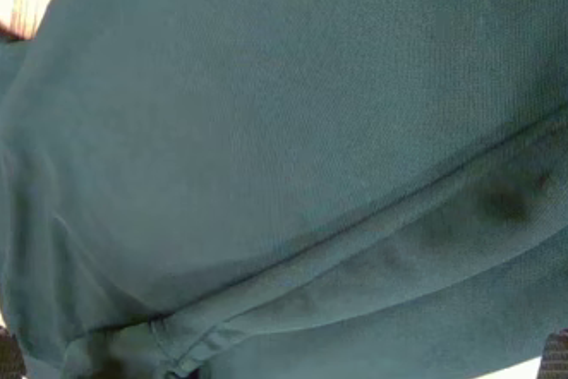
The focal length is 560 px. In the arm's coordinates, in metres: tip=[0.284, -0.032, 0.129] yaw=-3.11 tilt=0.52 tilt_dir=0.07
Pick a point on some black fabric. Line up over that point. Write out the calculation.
Black fabric: at (400, 122)
Spot straight below the gripper: (471, 106)
Error right in the image ≈ -0.026 m
Error up in the image ≈ -0.012 m
Image right, in the arm's axes = (cos(yaw), sin(yaw)) = (cos(-3.11), sin(-3.11)) = (-1.000, -0.032)
Image up, in the arm's axes = (-sin(yaw), cos(yaw)) = (0.032, -1.000)
Move = error right × image right + error up × image up = -0.026 × (-1.000, -0.032) + (-0.012) × (0.032, -1.000) = (0.026, 0.013) m
New position = tip + move = (0.284, -0.032) + (0.026, 0.013) = (0.310, -0.019) m
Distance to move = √(0.026² + 0.013²) = 0.029 m
Lined up before moving (within 0.02 m)? 0.029 ≥ 0.02, so no
